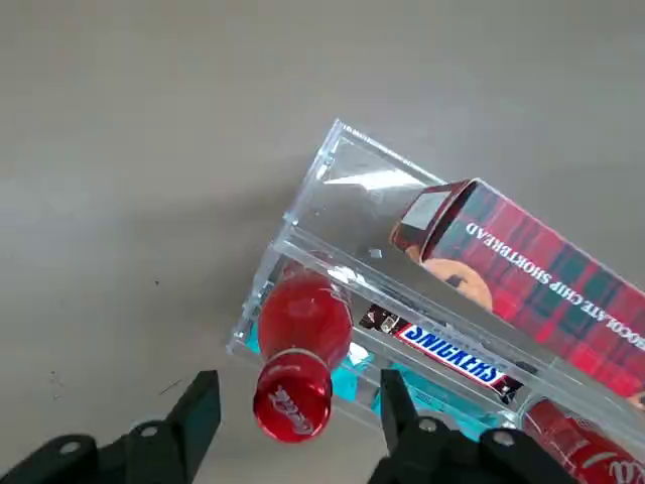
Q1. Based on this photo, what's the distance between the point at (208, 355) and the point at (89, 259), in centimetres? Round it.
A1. Somewhere around 16 cm.

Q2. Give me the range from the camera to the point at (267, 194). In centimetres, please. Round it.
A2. Roughly 39 cm from the viewpoint.

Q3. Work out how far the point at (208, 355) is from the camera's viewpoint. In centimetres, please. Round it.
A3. About 41 cm from the camera.

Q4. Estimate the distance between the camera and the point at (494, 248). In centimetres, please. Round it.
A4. I'd estimate 15 cm.

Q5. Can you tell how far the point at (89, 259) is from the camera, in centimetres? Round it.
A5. Roughly 40 cm from the viewpoint.

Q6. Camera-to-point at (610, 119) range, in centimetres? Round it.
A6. 37 cm.

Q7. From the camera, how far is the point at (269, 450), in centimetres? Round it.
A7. About 43 cm.

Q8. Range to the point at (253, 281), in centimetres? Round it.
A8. Depth: 40 cm.

